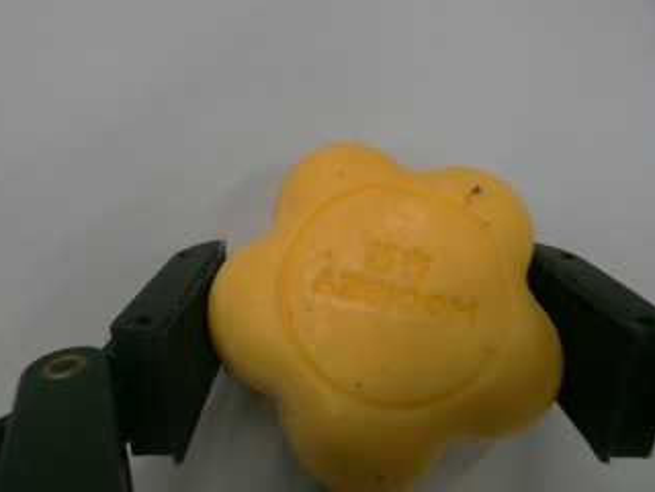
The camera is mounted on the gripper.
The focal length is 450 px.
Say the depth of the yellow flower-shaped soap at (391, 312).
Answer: That's 0.067 meters.
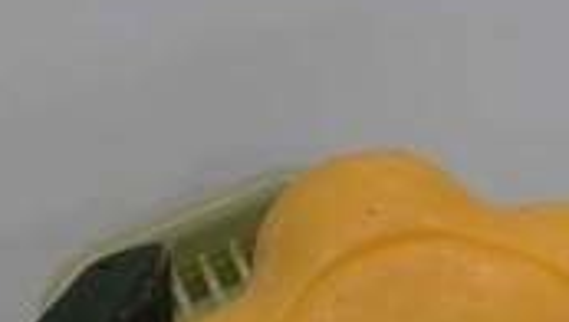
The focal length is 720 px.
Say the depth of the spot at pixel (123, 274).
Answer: That's 0.089 meters.
